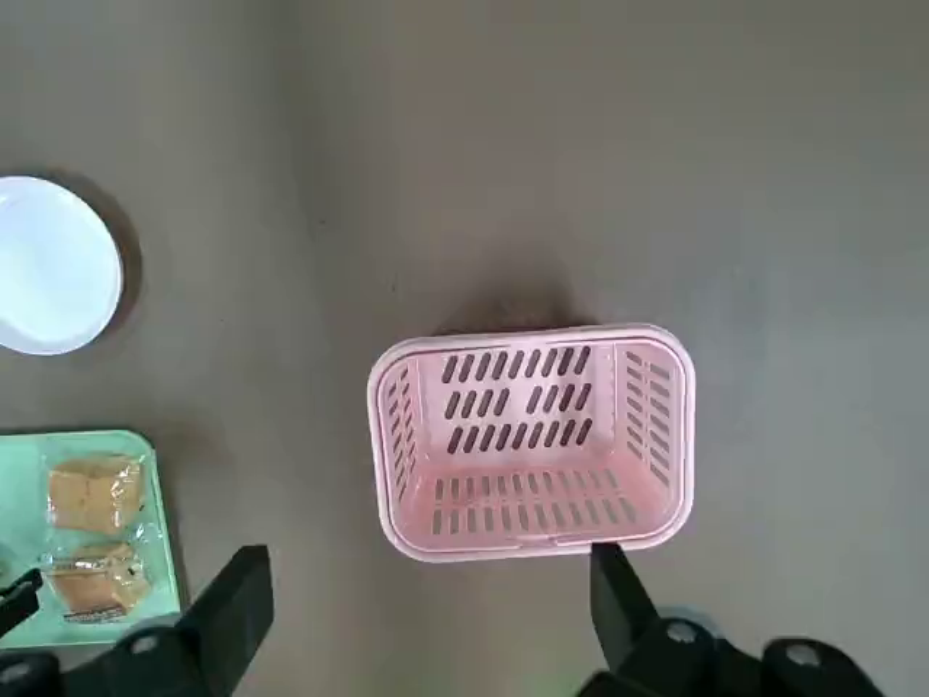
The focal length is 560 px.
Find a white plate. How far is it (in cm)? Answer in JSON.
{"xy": [60, 257], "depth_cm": 58.6}
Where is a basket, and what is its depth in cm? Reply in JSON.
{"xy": [530, 443], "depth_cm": 62.7}
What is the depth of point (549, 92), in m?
0.56
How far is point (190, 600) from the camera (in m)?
0.68
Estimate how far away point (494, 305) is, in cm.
60.0
